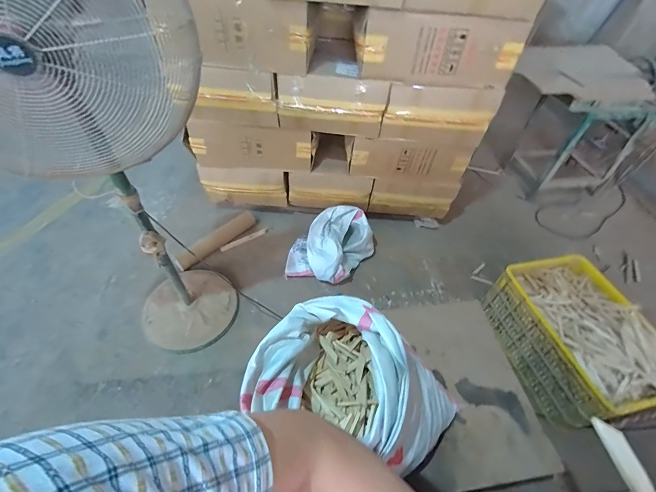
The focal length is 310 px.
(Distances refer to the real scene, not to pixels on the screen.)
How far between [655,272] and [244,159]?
7.065 ft

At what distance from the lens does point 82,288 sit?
150.2 centimetres

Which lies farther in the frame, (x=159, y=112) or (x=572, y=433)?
(x=572, y=433)

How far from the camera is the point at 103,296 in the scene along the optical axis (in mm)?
1476

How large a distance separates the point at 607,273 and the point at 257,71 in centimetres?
199.3

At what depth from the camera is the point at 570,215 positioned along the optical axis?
1915mm

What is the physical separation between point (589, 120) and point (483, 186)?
598 millimetres

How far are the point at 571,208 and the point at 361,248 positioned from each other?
1490 mm

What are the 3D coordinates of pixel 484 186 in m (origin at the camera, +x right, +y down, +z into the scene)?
(1.021, -0.385, 2.024)

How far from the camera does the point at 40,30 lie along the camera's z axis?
502 mm

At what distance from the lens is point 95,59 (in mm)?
549

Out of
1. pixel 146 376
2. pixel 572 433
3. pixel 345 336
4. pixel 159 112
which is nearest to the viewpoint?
pixel 159 112

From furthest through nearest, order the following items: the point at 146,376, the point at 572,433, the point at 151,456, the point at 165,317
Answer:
the point at 165,317
the point at 146,376
the point at 572,433
the point at 151,456

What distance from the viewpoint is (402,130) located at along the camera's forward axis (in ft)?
4.498

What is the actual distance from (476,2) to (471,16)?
42mm

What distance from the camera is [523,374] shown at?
1284 millimetres

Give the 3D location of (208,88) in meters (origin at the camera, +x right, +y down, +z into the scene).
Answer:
(-0.494, -0.650, 1.285)

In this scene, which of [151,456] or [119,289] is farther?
[119,289]

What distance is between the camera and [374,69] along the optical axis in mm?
1186

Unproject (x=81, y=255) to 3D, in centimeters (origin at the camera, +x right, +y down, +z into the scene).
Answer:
(-129.3, 5.2, 162.8)

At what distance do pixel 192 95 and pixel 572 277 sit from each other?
152.5 centimetres

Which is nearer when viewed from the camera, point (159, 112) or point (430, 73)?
point (159, 112)

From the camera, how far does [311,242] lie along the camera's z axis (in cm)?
154.2
